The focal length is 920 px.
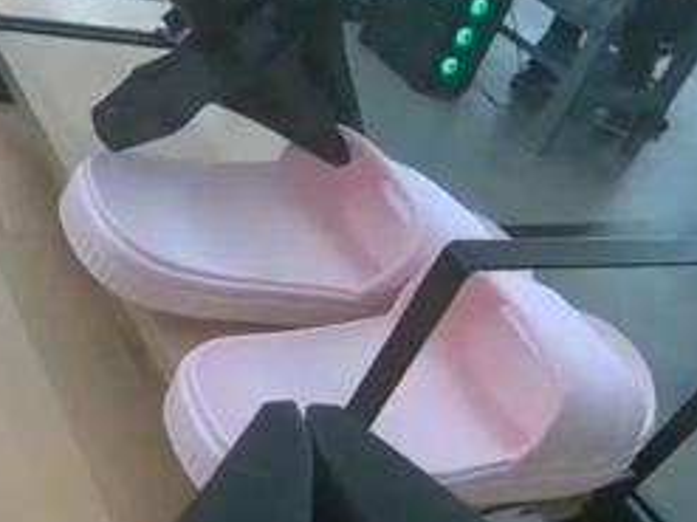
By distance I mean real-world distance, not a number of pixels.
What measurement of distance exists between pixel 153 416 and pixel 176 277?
0.077m

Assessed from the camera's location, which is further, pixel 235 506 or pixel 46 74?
pixel 46 74

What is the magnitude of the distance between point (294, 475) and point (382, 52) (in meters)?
3.754

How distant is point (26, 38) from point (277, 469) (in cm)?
55.2

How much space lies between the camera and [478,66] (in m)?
3.672

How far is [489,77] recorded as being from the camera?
3822mm

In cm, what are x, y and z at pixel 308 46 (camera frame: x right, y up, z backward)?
(-1.9, 9.7, -42.5)

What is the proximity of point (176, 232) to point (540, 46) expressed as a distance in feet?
11.505

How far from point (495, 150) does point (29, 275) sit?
3074 mm

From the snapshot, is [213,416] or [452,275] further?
[213,416]

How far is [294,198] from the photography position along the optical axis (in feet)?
1.497

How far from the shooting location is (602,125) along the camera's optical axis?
390.6cm

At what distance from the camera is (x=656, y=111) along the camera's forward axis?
385.7 centimetres

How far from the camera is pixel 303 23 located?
414 millimetres

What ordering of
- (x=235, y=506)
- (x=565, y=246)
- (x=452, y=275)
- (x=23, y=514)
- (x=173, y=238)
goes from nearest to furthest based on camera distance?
(x=235, y=506) → (x=452, y=275) → (x=565, y=246) → (x=23, y=514) → (x=173, y=238)

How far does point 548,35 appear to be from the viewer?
3.695m

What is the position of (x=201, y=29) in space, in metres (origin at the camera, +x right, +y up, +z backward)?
(-0.065, 0.101, -0.403)

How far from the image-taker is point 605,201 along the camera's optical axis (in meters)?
3.404

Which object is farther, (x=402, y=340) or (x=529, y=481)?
(x=529, y=481)

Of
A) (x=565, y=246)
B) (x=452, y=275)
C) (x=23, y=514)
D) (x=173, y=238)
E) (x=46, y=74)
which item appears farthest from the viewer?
(x=46, y=74)

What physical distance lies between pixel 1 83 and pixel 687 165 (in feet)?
12.722

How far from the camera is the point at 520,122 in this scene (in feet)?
12.251

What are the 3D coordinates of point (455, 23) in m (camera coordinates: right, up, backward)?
(0.382, 0.876, -3.530)
